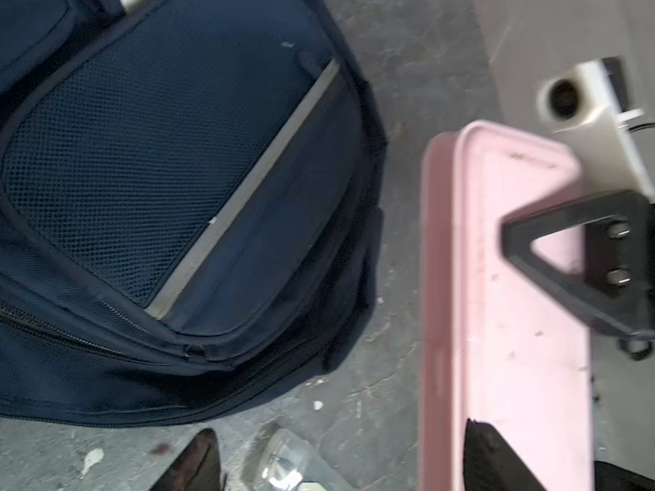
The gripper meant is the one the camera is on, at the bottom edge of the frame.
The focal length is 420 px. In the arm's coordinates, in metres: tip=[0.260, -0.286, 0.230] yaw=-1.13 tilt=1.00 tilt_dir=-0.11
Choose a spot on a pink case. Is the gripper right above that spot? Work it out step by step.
Pink case: pixel (507, 375)
Spot straight below the gripper: (342, 459)
Offset right in the image ≈ 0.102 m
Offset up in the image ≈ 0.016 m
Image right, in the arm's axes = (cos(yaw), sin(yaw)) = (cos(-1.13), sin(-1.13)) = (0.427, -0.904)
Image up, in the arm's axes = (-sin(yaw), cos(yaw)) = (0.904, 0.427)
Move = offset right × image right + offset up × image up = 0.102 × (0.427, -0.904) + 0.016 × (0.904, 0.427) = (0.058, -0.085) m
New position = tip + move = (0.260, -0.286) + (0.058, -0.085) = (0.318, -0.371) m
Distance to move = √(0.058² + (-0.085)²) = 0.103 m
Lined up (within 0.02 m)? 0.103 ≥ 0.02, so no
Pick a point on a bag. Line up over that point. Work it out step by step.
Bag: pixel (69, 139)
Spot straight below the gripper: (342, 459)
Offset right in the image ≈ -0.055 m
Offset up in the image ≈ 0.115 m
Image right, in the arm's axes = (cos(yaw), sin(yaw)) = (cos(-1.13), sin(-1.13)) = (0.427, -0.904)
Image up, in the arm's axes = (-sin(yaw), cos(yaw)) = (0.904, 0.427)
Move = offset right × image right + offset up × image up = -0.055 × (0.427, -0.904) + 0.115 × (0.904, 0.427) = (0.080, 0.099) m
New position = tip + move = (0.260, -0.286) + (0.080, 0.099) = (0.340, -0.187) m
Distance to move = √(0.080² + 0.099²) = 0.127 m
Lined up to begin with (within 0.02 m)? 0.127 ≥ 0.02, so no
